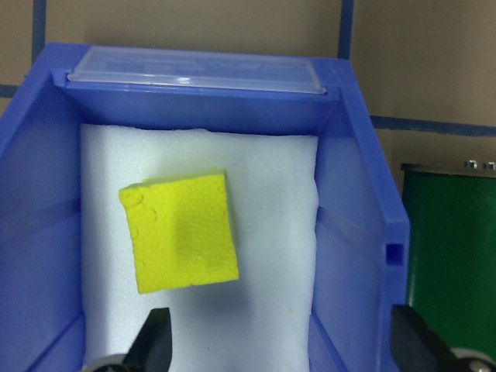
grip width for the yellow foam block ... 0.055 m.
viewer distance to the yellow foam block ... 0.200 m.
